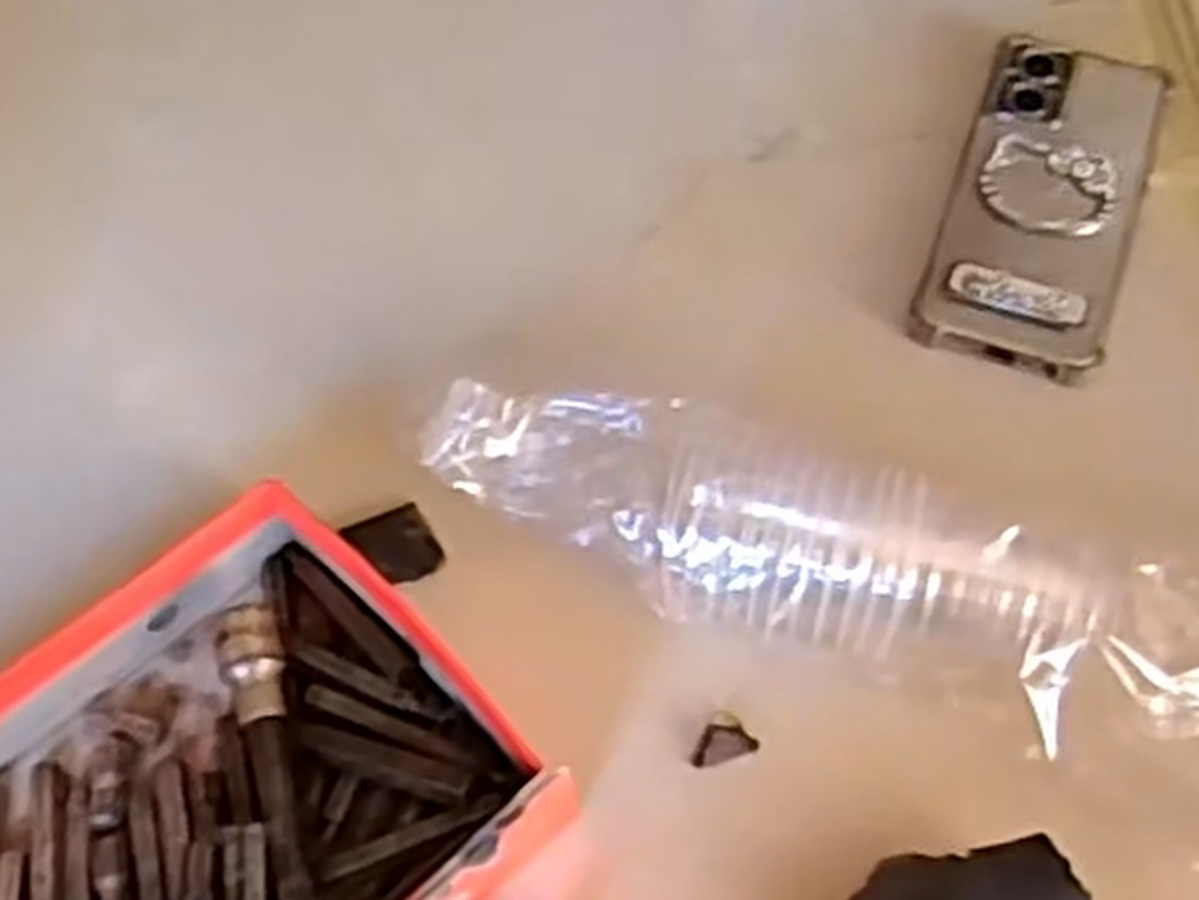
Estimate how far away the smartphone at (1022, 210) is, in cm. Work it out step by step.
Edge pixels: (1081, 50), (999, 363)
Actual span parallel to the image plane ≈ 13.1 cm
Apparent span = √((1081 − 999)² + (363 − 50)²) = 324 px
Focal length ≈ 1440 px
Depth = focal length × actual span ÷ apparent span = 1440 × 13.1 ÷ 324 = 58.2 cm
